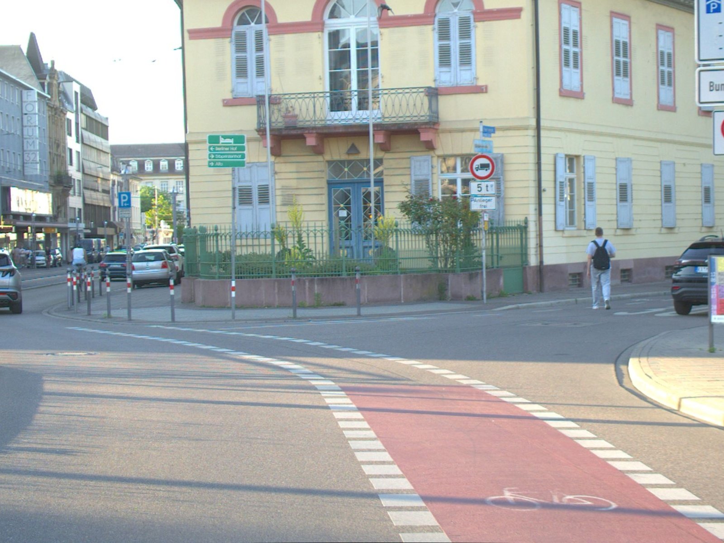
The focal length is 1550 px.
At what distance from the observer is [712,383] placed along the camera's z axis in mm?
17371

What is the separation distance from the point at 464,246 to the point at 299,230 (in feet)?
15.0

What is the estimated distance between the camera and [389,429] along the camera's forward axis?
45.9ft

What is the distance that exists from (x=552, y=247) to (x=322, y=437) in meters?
27.7

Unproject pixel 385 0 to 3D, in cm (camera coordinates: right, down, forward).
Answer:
(62, -710, 4093)

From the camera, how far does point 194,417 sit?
14.6 meters

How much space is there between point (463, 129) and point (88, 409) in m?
26.3

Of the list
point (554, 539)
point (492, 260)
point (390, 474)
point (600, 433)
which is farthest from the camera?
point (492, 260)

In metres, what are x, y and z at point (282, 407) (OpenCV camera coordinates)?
(-0.81, 1.37, 15.72)

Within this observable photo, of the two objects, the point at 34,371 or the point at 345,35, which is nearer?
the point at 34,371

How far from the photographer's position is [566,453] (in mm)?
12412

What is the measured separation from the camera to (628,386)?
1819 centimetres

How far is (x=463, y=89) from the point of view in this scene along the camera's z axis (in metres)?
40.4

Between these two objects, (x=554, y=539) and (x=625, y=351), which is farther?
(x=625, y=351)

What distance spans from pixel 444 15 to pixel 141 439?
95.4 feet

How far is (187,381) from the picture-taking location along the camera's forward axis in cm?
1831

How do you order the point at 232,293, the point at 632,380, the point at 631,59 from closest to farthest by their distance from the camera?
1. the point at 632,380
2. the point at 232,293
3. the point at 631,59

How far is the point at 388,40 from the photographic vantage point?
46.6m

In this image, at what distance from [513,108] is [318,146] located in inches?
211

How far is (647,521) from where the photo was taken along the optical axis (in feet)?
30.7

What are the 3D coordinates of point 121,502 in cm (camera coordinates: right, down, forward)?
(-151, 145, 977)

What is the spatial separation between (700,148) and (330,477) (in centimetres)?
3997
